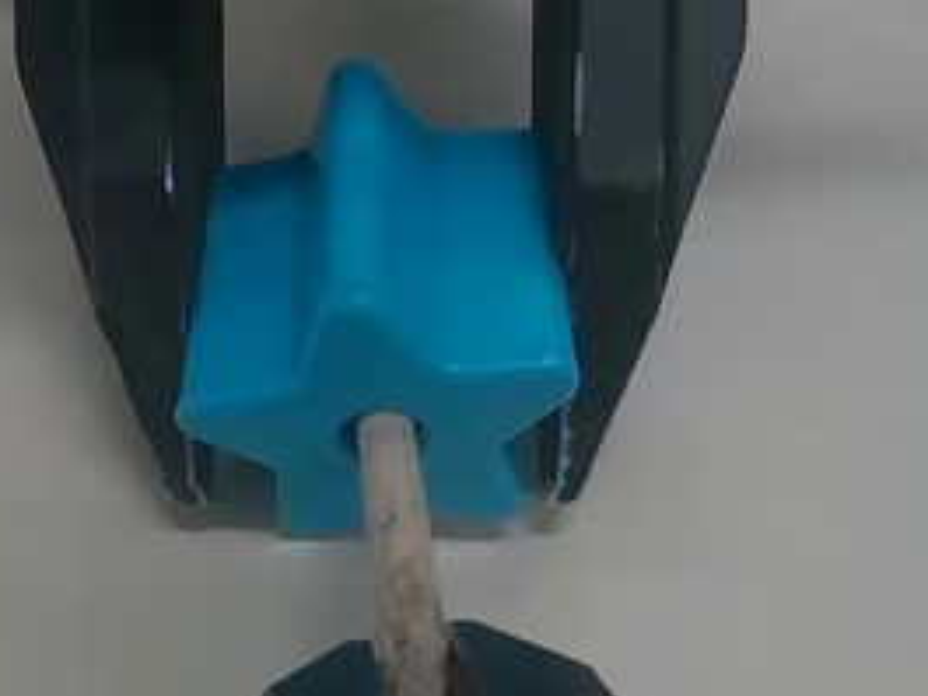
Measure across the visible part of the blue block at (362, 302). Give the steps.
True size ≈ 3.3 cm
Edge pixels: (202, 275), (571, 339)
Size in the image = √((571 − 202)² + (339 − 275)²) = 375 px
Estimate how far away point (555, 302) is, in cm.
11.5
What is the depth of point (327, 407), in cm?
11.5
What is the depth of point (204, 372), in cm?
11.8
